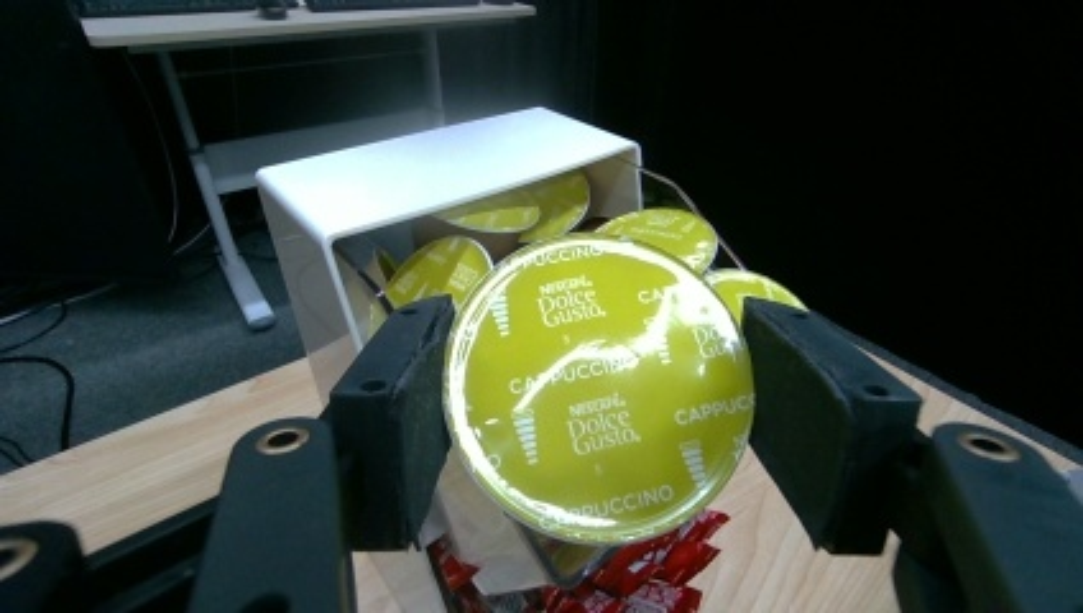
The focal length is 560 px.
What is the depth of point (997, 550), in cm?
5.0
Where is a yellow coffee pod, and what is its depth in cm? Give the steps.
Position in the image: (598, 399)
Endpoints: (598, 236), (598, 545)
Size in pixels = 545 - 236 = 309 px
Physical size: about 4.5 cm
Distance = focal length * physical size / size in pixels = 560 * 4.5 / 309 = 8.2 cm
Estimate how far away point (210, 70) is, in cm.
154.9
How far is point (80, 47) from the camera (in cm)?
110.7
